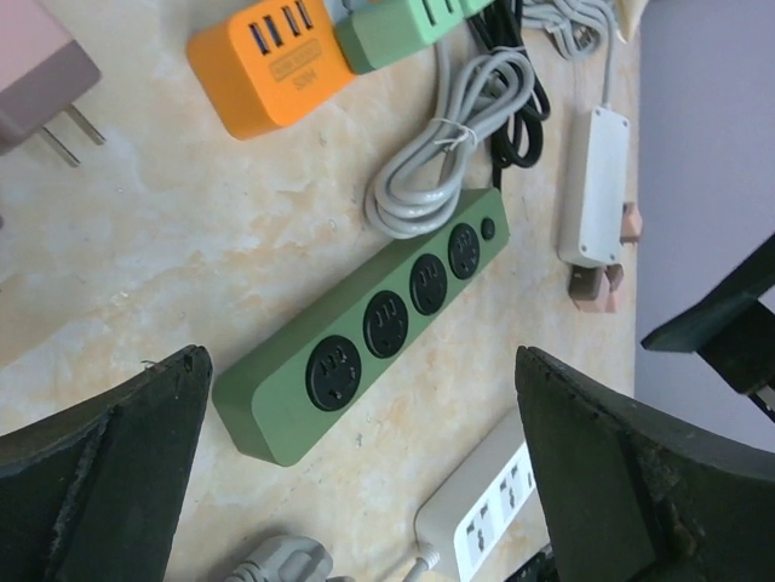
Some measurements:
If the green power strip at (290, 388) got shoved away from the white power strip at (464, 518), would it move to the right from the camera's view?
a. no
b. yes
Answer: a.
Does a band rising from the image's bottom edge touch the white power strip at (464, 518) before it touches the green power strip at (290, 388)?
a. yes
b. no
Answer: a.
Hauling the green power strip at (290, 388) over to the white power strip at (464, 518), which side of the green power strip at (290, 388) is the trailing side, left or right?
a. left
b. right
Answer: a.
